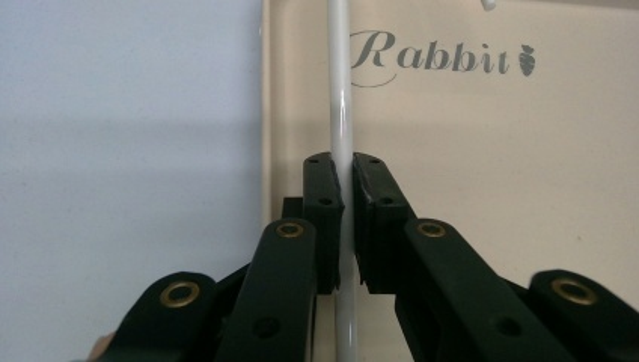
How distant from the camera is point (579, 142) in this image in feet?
0.47

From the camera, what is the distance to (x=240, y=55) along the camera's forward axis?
0.14 metres

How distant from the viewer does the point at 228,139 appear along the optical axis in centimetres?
12.0

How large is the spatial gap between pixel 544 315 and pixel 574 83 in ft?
0.48

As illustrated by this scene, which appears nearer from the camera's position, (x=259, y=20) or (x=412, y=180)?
(x=412, y=180)

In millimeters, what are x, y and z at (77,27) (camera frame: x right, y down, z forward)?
(-94, -59, 126)

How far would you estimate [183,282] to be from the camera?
61mm

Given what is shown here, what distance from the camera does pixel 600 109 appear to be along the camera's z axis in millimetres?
152

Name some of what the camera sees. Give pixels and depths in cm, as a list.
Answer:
- white chopstick (341, 91): 10.8 cm

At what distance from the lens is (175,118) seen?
119 millimetres

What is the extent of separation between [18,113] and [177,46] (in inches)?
2.30

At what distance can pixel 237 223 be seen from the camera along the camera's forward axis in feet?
0.36

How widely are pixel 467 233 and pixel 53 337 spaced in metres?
0.13

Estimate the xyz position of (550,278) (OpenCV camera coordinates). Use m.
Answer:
(0.043, 0.018, 0.060)

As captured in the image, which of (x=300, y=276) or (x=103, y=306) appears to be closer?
(x=300, y=276)

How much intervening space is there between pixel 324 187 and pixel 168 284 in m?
0.04

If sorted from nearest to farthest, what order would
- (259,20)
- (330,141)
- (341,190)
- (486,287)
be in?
(486,287) < (341,190) < (330,141) < (259,20)

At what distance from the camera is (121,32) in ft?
0.42
